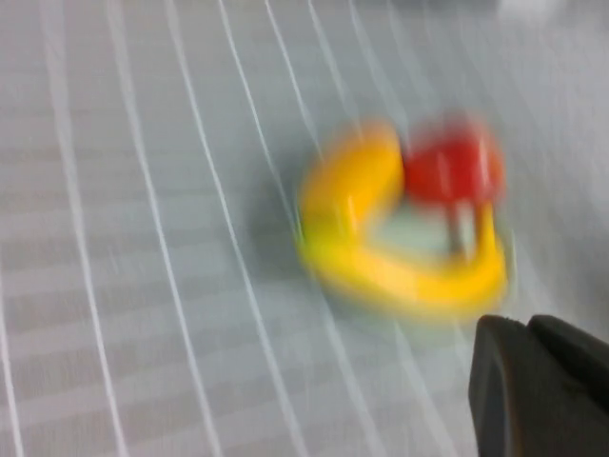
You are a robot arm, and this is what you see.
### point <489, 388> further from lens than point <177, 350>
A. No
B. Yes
A.

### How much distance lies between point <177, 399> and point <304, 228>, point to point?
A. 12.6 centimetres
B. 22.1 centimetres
A.

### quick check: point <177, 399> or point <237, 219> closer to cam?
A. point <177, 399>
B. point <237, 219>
A.

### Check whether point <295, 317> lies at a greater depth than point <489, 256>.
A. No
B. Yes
A.

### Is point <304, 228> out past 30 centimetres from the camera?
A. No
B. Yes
B.

